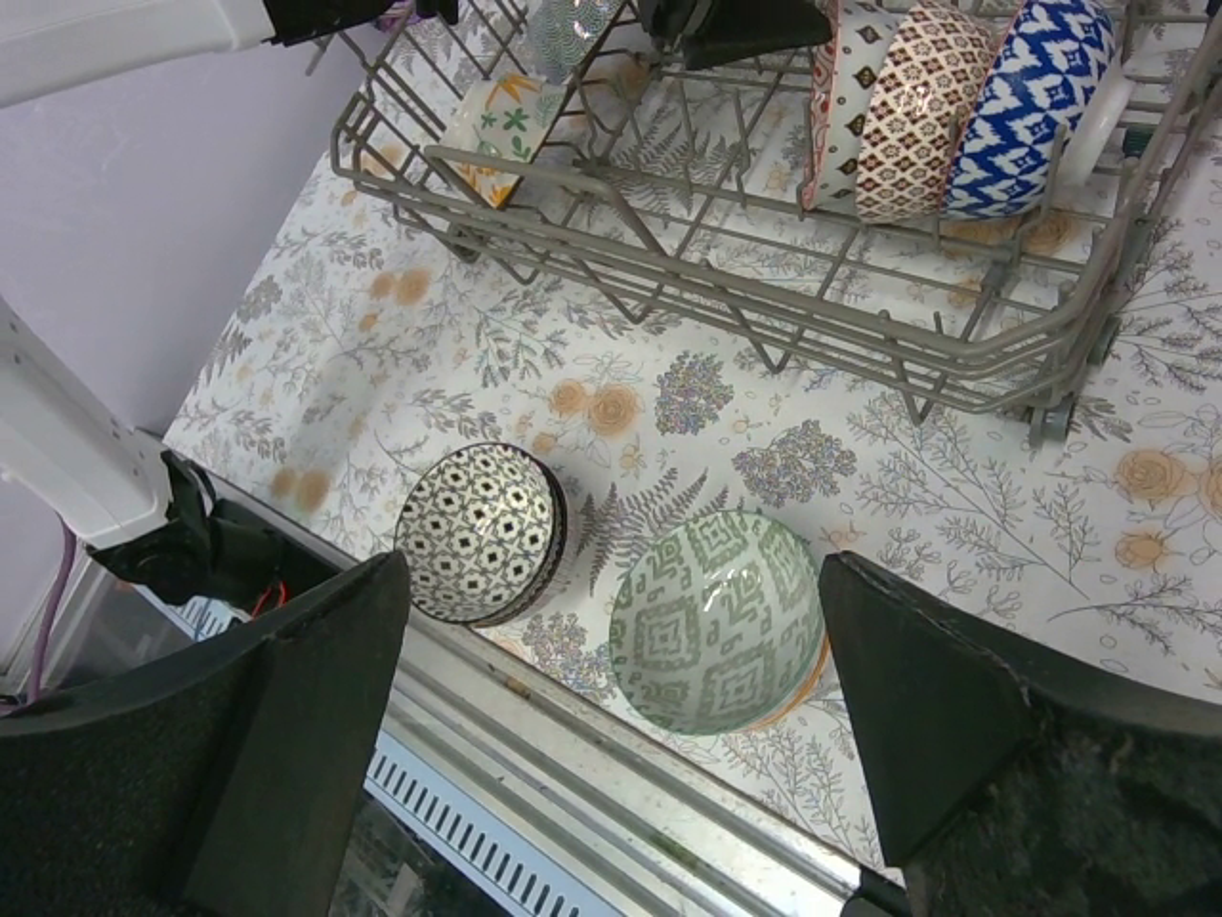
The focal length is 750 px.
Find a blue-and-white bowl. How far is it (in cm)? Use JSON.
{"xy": [1058, 48], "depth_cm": 32.1}
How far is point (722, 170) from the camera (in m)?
0.53
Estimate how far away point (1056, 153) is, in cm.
33.2
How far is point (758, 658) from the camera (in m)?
0.40
